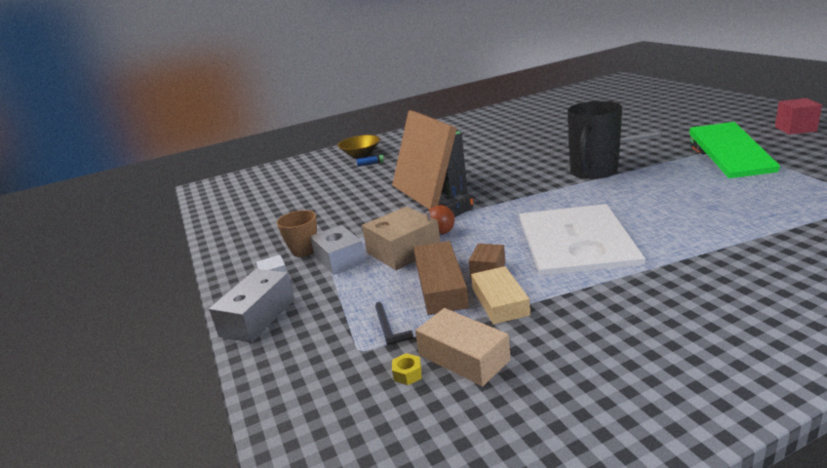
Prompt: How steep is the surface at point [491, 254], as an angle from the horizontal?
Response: About 0 deg

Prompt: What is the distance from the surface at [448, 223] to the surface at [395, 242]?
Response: About 9.4 cm

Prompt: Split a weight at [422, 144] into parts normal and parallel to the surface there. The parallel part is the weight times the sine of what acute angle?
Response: About 67 deg

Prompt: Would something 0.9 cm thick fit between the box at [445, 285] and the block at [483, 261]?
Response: Yes

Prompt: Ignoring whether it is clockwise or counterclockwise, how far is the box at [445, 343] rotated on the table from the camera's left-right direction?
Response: About 43 deg

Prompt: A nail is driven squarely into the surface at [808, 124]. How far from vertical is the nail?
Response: About 90 deg

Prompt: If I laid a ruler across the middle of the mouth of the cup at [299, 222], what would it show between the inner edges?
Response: About 5.0 cm

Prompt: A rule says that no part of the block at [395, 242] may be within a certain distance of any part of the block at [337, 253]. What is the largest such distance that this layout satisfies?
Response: About 1.2 cm

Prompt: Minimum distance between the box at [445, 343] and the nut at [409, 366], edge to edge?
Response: About 1.2 cm

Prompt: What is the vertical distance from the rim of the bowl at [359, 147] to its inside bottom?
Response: About 2.5 cm

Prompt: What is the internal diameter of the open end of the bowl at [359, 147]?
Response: About 7.7 cm

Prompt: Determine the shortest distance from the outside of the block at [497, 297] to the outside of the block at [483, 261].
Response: About 0.4 cm

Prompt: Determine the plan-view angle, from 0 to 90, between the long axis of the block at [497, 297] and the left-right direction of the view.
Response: About 78 deg

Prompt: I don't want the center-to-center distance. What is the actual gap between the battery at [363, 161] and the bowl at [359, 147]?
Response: About 1.8 cm

